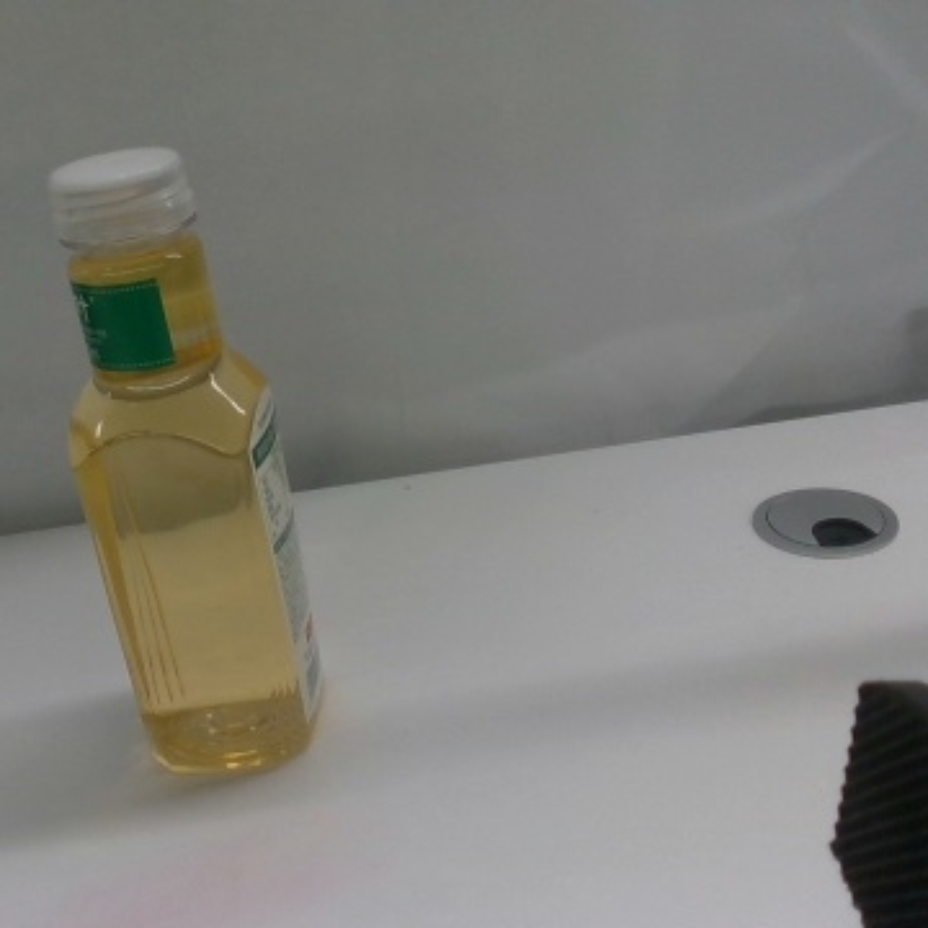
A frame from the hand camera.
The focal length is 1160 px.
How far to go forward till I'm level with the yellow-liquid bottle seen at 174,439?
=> The approach depth from the fingertips to the yellow-liquid bottle seen at 174,439 is about 0.213 m.
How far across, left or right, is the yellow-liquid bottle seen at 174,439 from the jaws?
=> The lateral shift required before the jaws line up with the yellow-liquid bottle seen at 174,439 is 0.049 m left.
